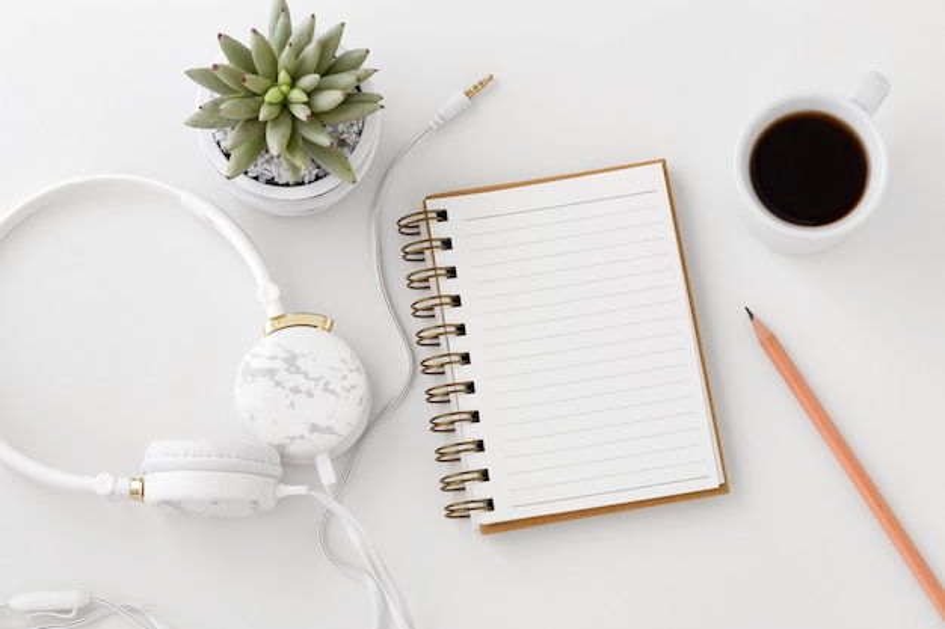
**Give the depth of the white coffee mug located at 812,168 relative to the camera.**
62.4 centimetres.

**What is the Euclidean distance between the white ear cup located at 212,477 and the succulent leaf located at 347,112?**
15.4 centimetres.

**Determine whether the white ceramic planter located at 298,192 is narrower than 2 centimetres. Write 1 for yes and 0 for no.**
0

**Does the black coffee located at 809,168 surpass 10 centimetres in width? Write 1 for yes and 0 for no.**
0

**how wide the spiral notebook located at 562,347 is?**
11.9 centimetres.

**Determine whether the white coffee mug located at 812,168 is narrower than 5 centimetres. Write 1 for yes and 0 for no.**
0

